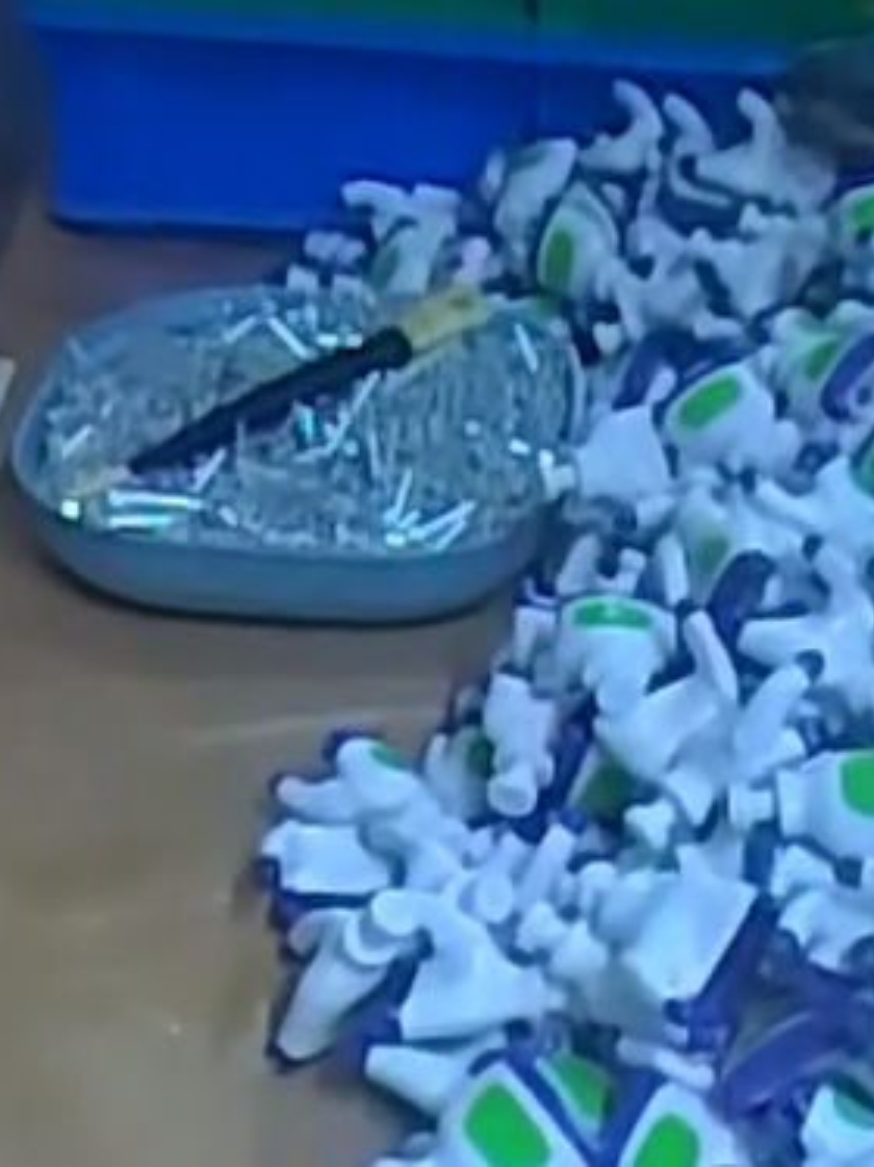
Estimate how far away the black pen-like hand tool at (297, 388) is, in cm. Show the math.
Edges: (82, 501), (482, 291)
Real size parallel to the image plane ~ 12.0 cm
Apparent size = sqrt((482 - 82)**2 + (501 - 291)**2) = 452 px
Focal length ~ 2200 px
Depth = focal length * real size / apparent size = 2200 * 12.0 / 452 = 58.4 cm
